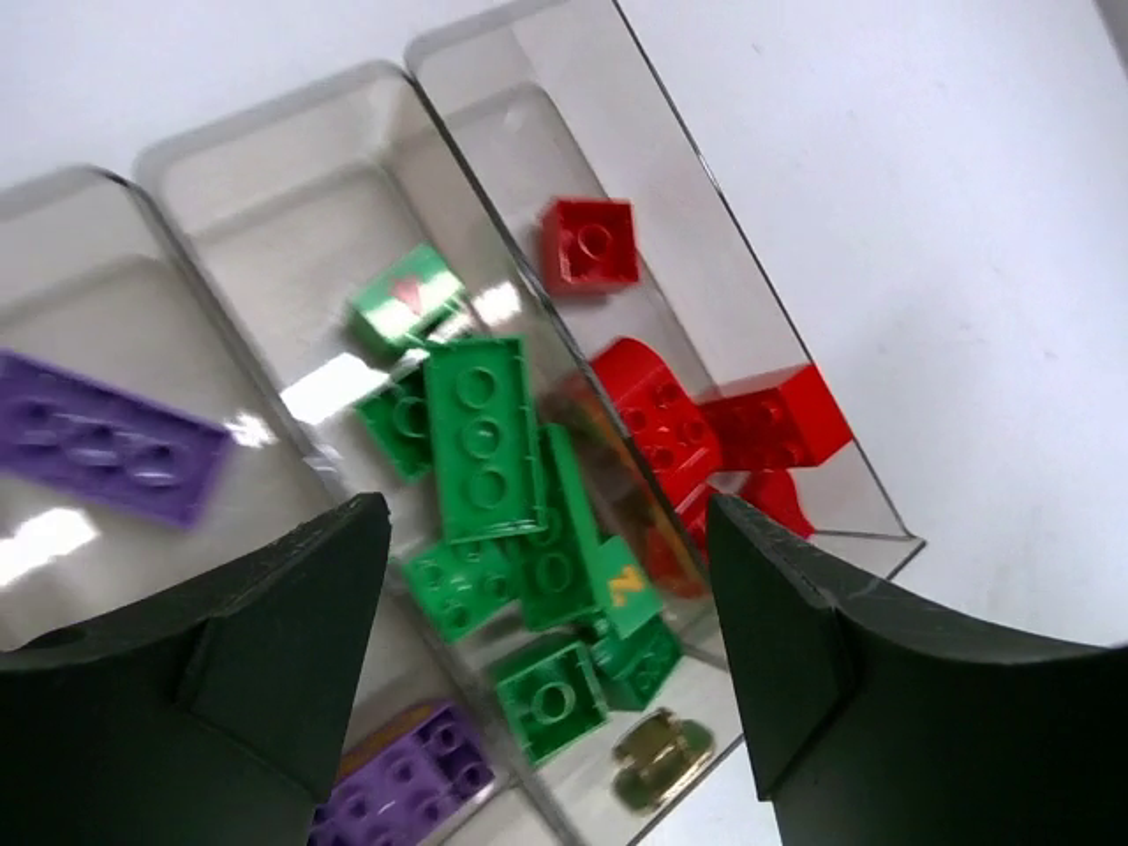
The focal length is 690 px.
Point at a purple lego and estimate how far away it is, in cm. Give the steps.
Pixel: (80, 436)
Edge pixels: (82, 496), (119, 389)
Apparent span = √((119 - 82)² + (496 - 389)²) = 113 px
Real span ≈ 3.1 cm
Depth = focal length × real span / apparent span = 690 × 3.1 / 113 = 18.9 cm
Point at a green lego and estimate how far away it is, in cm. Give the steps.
Pixel: (547, 686)
Edge pixels: (527, 646), (574, 740)
Apparent span = √((574 - 527)² + (740 - 646)²) = 105 px
Real span ≈ 3.6 cm
Depth = focal length × real span / apparent span = 690 × 3.6 / 105 = 23.7 cm
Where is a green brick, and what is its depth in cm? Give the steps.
Pixel: (416, 291)
Edge pixels: (379, 274), (427, 331)
Apparent span = √((427 - 379)² + (331 - 274)²) = 75 px
Real span ≈ 2.3 cm
Depth = focal length × real span / apparent span = 690 × 2.3 / 75 = 21.2 cm
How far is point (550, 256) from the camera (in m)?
0.25
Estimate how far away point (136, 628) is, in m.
0.08
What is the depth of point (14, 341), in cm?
20.4
